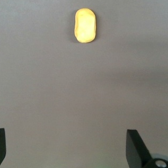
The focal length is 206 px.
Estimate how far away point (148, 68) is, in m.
0.604
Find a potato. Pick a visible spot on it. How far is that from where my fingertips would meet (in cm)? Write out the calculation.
Where the fingertips would meet: pixel (66, 143), depth ≈ 16.4 cm
Potato: pixel (85, 25), depth ≈ 53.7 cm
Forward = object depth − fingertip depth = 53.7 − 16.4 = 37.3 cm
Right of the fingertips ≈ 2.6 cm
Down from the fingertips ≈ -16.7 cm
Straight-line distance = √(forward² + right² + down²) = √(37.3² + 2.6² + (-16.7)²) = 41.0 cm
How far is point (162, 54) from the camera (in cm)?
59.3
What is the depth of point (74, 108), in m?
0.641
